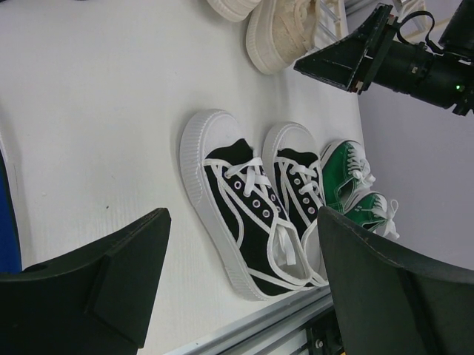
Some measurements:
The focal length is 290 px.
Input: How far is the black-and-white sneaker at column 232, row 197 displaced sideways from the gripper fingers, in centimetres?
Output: left by 1.1 cm
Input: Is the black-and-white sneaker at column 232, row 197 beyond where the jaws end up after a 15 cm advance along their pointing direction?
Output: no
